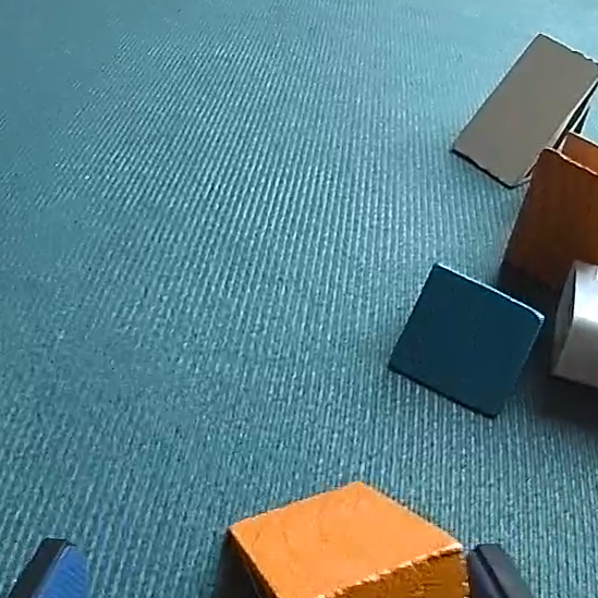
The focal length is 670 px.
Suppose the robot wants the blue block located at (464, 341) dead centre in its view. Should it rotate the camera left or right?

right

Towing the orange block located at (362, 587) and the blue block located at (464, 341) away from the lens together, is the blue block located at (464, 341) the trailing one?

no

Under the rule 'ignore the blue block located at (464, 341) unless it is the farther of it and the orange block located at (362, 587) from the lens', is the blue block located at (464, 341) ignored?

no

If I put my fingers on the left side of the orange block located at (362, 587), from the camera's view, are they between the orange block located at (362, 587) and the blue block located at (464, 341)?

no

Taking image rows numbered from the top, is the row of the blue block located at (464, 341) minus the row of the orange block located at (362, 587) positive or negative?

negative

